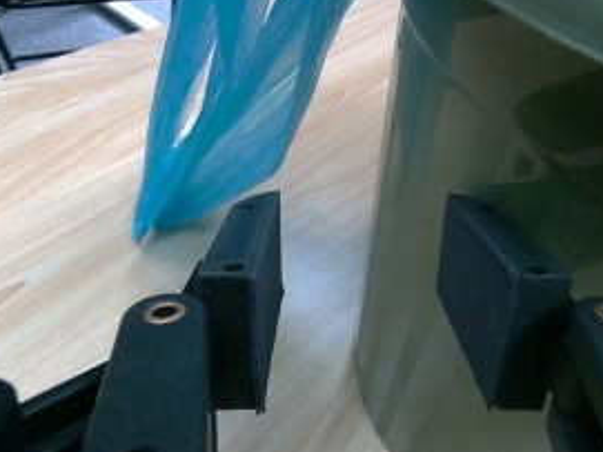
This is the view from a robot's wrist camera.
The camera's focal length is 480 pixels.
> What distance is the point at (350, 143) from the camera at?
A) 767 mm
B) 356 mm
B) 356 mm
> The point at (352, 190) vs the point at (274, 424): is the first one nearer the camera?
A) Yes
B) No
B) No
> Quick one: the point at (334, 413) nearer the lens than the point at (417, 437)?
A) Yes
B) No
B) No
> Any idea how far the point at (334, 413) is from the point at (274, 424)?
A) 50 mm
B) 90 mm
C) 27 mm
D) 163 mm
C) 27 mm
> Tell which is farther away: the point at (386, 7) or the point at (136, 156).
A) the point at (136, 156)
B) the point at (386, 7)
B) the point at (386, 7)
